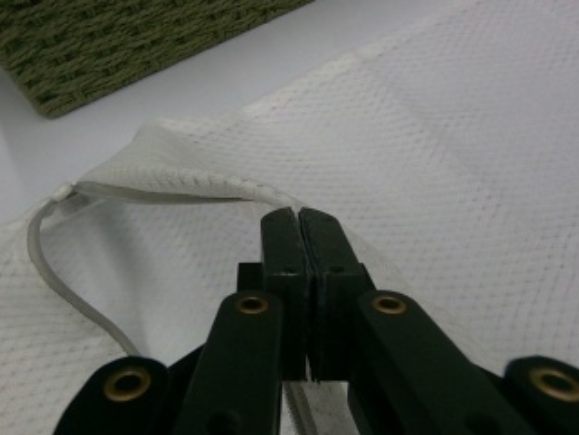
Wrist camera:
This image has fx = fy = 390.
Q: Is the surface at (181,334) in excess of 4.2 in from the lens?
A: yes
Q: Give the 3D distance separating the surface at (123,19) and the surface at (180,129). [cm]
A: Around 7.8 cm.
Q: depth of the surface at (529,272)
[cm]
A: Close to 21.3 cm.
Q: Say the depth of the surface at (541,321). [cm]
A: About 20.2 cm.
